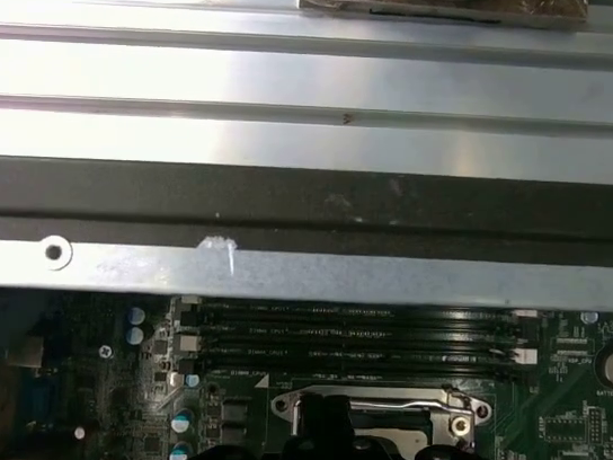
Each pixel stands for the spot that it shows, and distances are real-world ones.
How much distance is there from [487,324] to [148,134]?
7.69 inches

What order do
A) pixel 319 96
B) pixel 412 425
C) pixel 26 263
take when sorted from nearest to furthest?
pixel 26 263
pixel 412 425
pixel 319 96

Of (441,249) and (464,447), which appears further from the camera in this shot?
(464,447)

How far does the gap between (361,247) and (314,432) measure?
0.255 ft

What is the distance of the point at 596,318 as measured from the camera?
21.6cm

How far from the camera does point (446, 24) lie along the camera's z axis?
0.255 m

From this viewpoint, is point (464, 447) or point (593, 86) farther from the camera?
point (593, 86)

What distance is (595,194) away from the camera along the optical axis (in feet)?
0.214

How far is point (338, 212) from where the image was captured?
0.206 ft

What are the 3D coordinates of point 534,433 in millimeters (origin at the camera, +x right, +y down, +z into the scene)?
(107, 96, 209)

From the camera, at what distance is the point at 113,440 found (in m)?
0.198

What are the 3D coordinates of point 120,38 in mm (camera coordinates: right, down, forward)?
(-102, -105, 243)

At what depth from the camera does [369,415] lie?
201 millimetres

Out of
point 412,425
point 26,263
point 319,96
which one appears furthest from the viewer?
point 319,96

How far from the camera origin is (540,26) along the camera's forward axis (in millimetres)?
258

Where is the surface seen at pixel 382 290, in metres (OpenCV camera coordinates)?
(0.011, 0.009, 0.063)

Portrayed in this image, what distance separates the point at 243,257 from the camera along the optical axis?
0.206 ft

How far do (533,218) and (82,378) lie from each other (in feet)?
0.671

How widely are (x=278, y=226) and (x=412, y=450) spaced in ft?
0.567

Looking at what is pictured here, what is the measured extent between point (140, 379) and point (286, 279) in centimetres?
16.9

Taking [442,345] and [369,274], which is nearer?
[369,274]

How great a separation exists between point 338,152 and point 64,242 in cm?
19.2

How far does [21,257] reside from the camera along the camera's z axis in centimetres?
6.1
